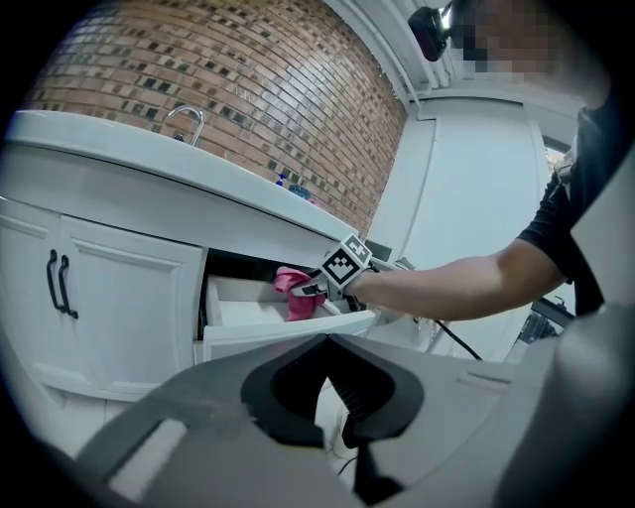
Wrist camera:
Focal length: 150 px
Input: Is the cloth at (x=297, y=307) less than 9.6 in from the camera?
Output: No
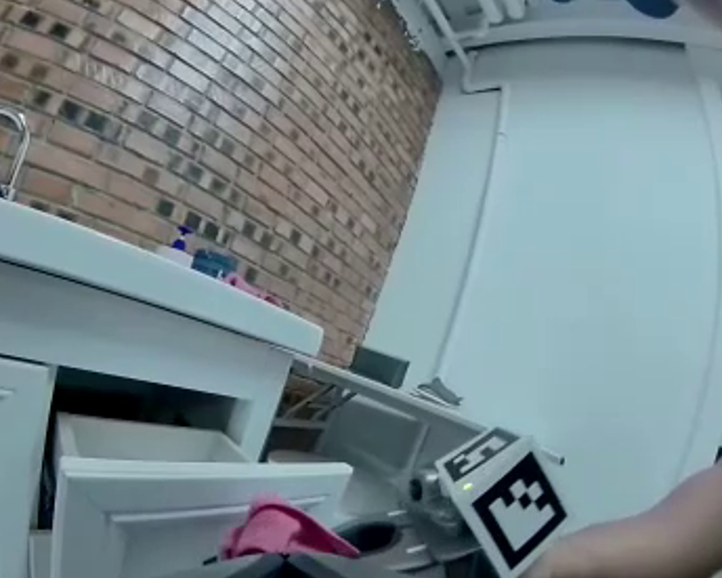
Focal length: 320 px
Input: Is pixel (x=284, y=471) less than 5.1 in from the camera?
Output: No
